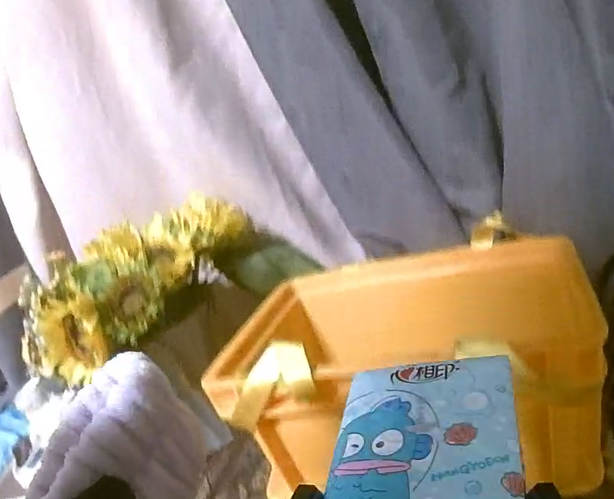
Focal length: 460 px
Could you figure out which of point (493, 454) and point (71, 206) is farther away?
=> point (71, 206)
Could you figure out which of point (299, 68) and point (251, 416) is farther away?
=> point (299, 68)
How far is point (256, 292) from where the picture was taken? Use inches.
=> 19.1 inches
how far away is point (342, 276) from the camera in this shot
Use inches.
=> 18.6 inches
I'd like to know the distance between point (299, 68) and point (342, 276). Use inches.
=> 8.6 inches
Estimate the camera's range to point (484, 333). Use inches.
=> 16.9 inches
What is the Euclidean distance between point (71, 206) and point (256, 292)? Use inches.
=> 13.2 inches
